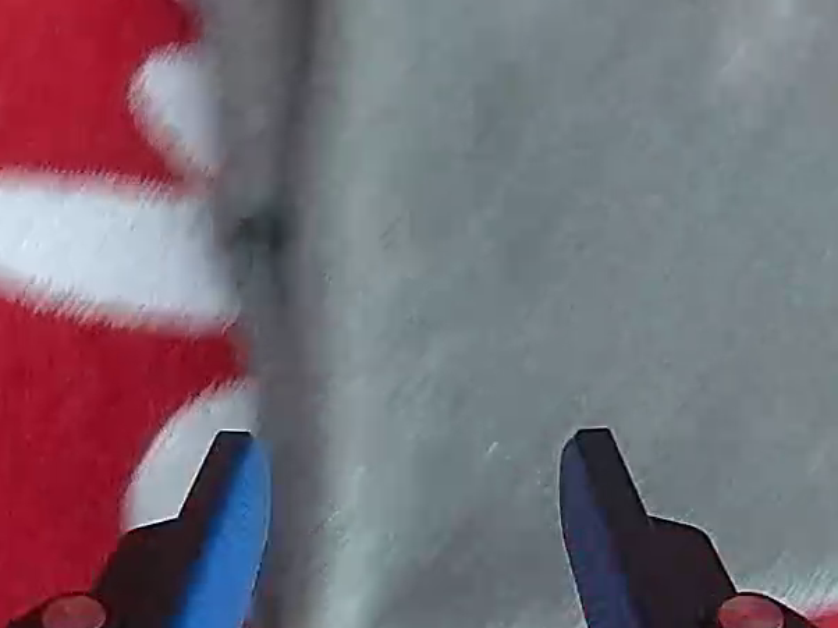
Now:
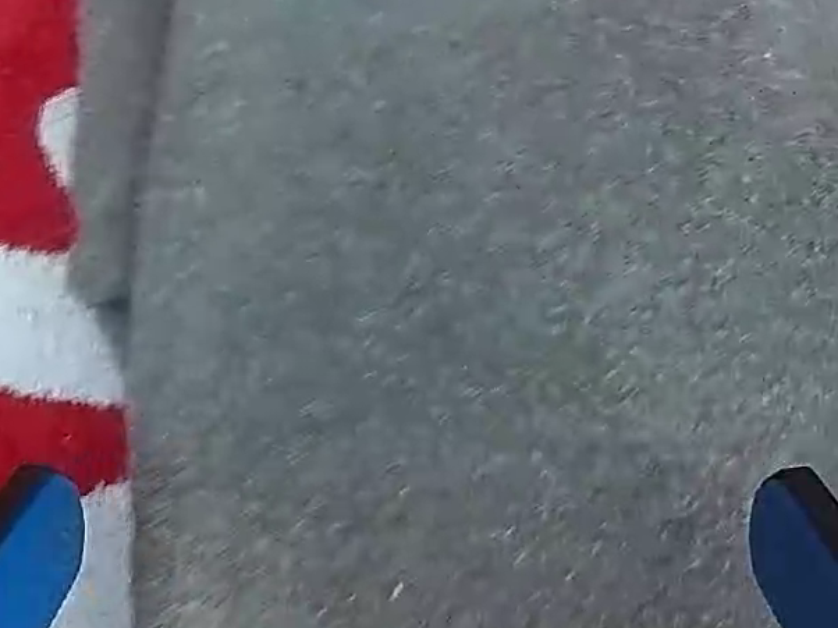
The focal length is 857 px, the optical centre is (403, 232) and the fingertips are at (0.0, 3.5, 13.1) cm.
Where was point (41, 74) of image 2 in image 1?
[134, 33]
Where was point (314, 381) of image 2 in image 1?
[431, 291]
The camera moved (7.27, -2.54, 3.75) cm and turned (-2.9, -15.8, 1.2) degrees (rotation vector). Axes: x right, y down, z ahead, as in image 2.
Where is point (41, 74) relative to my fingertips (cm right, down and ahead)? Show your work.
In image 1: (134, 33)
Lens distortion: significant, but it mostly cancels in the depth
Corrected for the turn = (134, 33) rotated by (2.9, 15.8, -1.2) degrees = (373, 0)
Disparity in x = 373 - 41 = 332 px
Pixels from centre = 373 - 403 = -30 px
Depth = (focal length * move right - pixels from centre * move ahead) / disparity = (857 * 7.27 - (-30) * 3.75) / 332 = (6230.39 - (-112.5)) / 332 = 6342.89 / 332 = 19.1 cm
Right of the camera ≈ -8.7 cm
Down from the camera ≈ -3.8 cm
Offset = (right, down, depth) - fingertips = (-8.7, -3.8, 19.1) - (0.0, 3.5, 13.1) = (-8.7, -7.3, 6.0) cm
If I closed now, would that point be between the fingertips? no
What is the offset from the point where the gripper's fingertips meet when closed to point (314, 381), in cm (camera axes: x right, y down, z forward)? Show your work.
In image 1: (431, 291)
Lens distortion: small
Corrected for the turn = (431, 291) rotated by (2.9, 15.8, -1.2) degrees = (677, 246)
Disparity in x = 677 - 314 = 363 px
Pixels from centre = 677 - 403 = 274 px
Depth = (focal length * move right - pixels from centre * move ahead) / disparity = (857 * 7.27 - 274 * 3.75) / 363 = (6230.39 - 1027.5) / 363 = 5202.89 / 363 = 14.3 cm
Right of the camera = (x - centre x) * depth / focal length = (314 - 403) * 14.3 / 857 = -1.5 cm
Down from the camera = (y - centre y) * depth / focal length = (381 - 232) * 14.3 / 857 = 2.5 cm
Offset = (right, down, depth) - fingertips = (-1.5, 2.5, 14.3) - (0.0, 3.5, 13.1) = (-1.5, -1.0, 1.2) cm
If I closed now, would that point be between the fingertips? maybe
